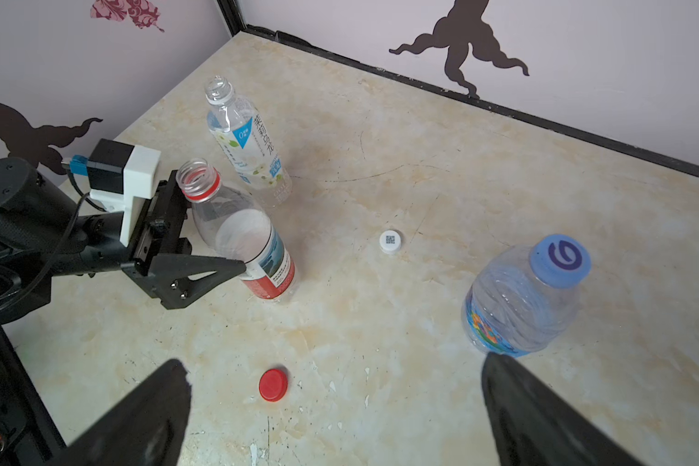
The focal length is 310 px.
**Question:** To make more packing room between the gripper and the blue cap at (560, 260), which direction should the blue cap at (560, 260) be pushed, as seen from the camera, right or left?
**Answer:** right

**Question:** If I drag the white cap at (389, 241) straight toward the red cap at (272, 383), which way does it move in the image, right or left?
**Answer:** left

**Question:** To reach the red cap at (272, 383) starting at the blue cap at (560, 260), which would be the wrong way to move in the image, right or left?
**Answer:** right

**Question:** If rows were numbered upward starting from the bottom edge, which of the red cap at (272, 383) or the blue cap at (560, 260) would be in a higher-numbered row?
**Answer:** the blue cap

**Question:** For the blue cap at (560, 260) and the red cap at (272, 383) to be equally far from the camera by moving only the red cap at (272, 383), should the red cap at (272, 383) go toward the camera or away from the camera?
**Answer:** toward the camera

